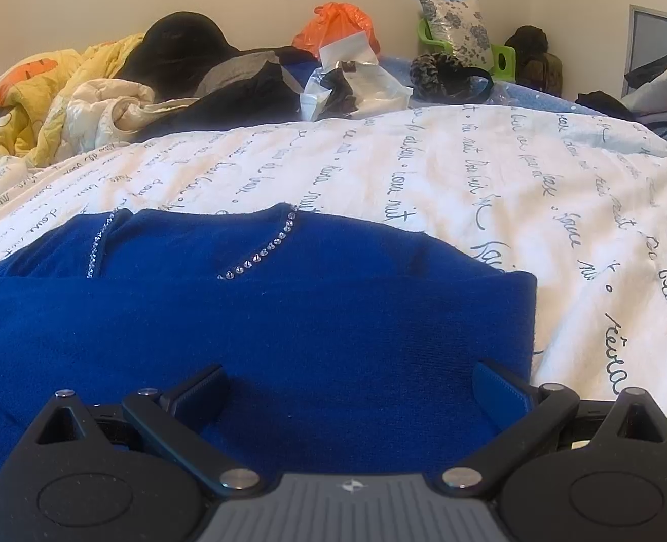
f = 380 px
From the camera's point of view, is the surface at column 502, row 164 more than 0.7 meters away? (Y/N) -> N.
